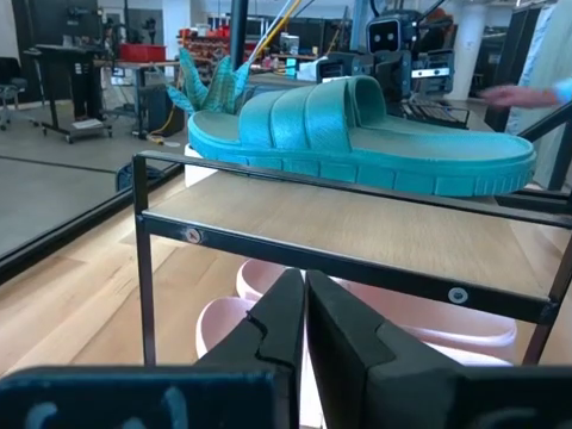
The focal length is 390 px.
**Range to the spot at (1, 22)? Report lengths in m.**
The distance from the camera to the spot at (1, 22) is 3.53 m.

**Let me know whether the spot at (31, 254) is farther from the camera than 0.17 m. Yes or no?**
yes

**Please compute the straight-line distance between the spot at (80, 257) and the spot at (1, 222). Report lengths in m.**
The 3D distance between the spot at (80, 257) and the spot at (1, 222) comes to 2.37 m.

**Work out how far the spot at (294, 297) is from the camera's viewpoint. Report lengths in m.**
The depth of the spot at (294, 297) is 0.09 m.

